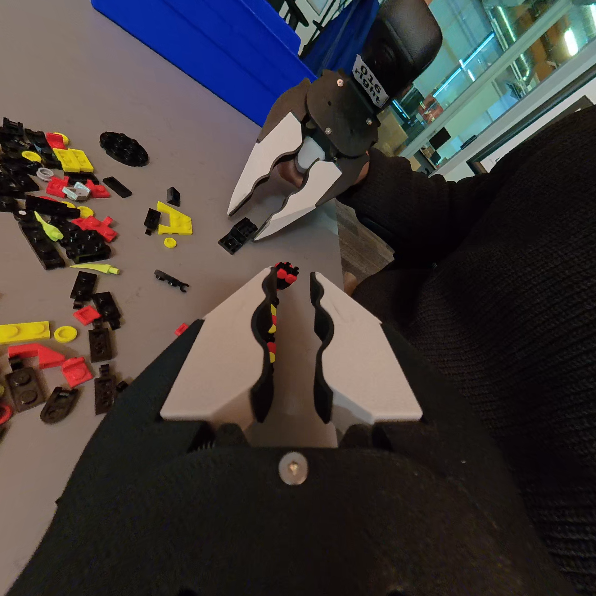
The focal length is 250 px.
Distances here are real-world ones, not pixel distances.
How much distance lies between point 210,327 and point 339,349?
47 millimetres

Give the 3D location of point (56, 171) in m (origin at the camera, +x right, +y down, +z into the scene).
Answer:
(-0.151, -0.079, 0.156)

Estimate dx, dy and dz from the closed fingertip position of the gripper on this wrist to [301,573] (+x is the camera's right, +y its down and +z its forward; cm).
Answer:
(0.1, 5.7, -11.4)

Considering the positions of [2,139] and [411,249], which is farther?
[411,249]

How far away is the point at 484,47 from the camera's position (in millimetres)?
3889

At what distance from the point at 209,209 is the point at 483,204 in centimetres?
34.1

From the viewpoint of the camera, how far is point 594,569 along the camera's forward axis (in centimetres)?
11.7

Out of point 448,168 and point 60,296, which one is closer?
point 60,296

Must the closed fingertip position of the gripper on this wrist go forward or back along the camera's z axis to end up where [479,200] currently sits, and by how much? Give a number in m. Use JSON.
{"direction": "forward", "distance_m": 0.179}

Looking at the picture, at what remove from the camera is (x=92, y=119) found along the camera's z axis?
0.196 meters

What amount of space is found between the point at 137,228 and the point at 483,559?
21.4 cm

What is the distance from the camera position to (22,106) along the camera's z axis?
164 mm

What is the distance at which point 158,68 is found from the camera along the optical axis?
29.6cm

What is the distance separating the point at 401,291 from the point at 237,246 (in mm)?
201

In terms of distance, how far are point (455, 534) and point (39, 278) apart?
18.3 cm

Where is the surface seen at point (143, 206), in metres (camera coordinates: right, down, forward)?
(-0.115, -0.068, 0.185)

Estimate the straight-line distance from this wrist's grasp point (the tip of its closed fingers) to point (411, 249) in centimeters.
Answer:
31.5

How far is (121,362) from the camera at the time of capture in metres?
0.129

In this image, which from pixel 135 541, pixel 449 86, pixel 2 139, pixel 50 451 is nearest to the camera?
pixel 135 541

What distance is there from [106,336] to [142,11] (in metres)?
0.378

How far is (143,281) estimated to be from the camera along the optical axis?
157 millimetres

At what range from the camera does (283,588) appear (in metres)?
0.037

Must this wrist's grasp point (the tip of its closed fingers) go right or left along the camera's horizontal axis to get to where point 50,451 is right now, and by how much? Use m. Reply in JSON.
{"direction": "left", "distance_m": 0.099}

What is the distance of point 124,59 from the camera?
0.858 ft

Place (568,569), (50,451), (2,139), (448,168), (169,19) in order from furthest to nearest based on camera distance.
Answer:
(448,168) > (169,19) > (2,139) > (568,569) > (50,451)

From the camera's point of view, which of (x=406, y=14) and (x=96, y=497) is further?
(x=406, y=14)

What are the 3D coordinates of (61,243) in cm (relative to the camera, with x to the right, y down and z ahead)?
(-12.7, -2.9, 13.5)
